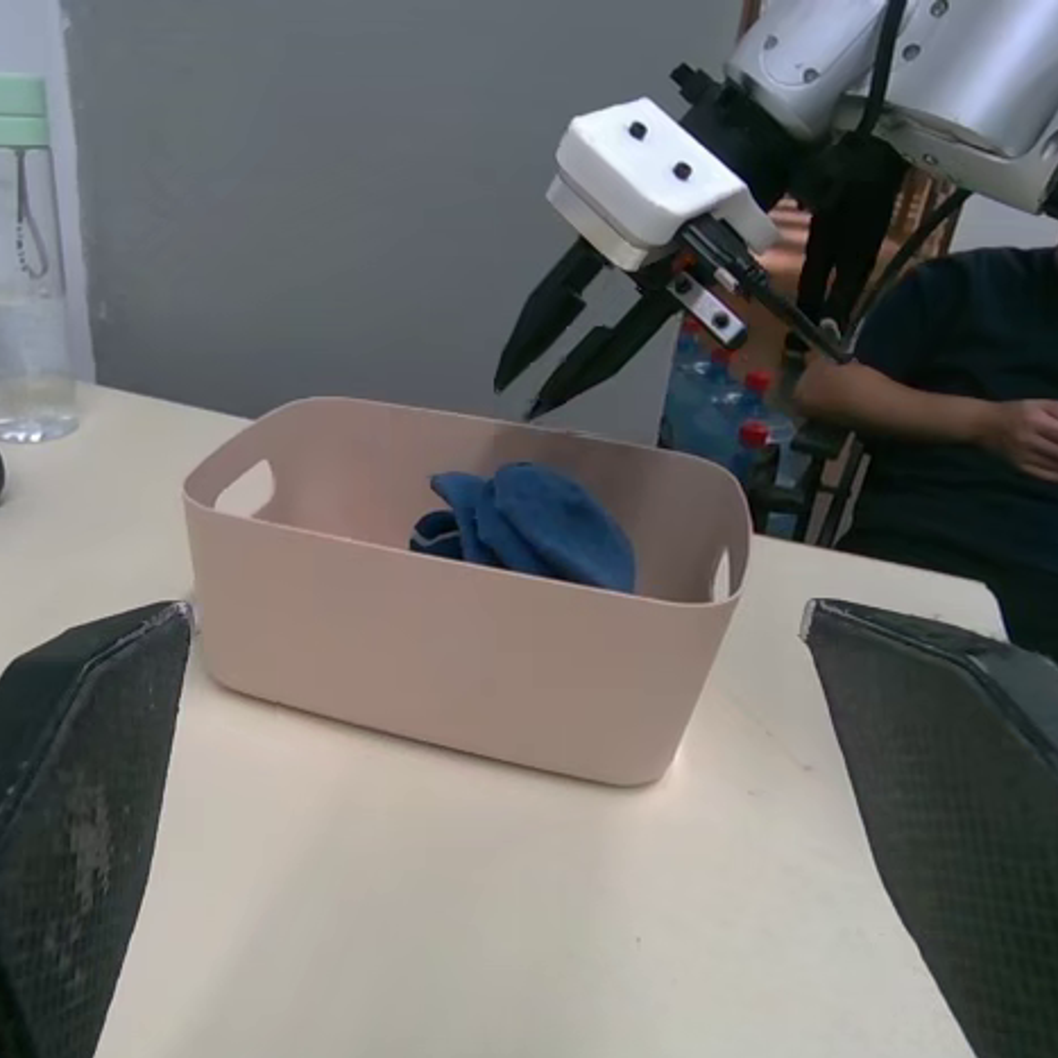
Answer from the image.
Operator: Can I get the width of the container at pixel (560, 678)?
Robot: 21.1 centimetres.
Operator: What's the camera depth reading for the container at pixel (560, 678)?
Robot: 33.9 centimetres.
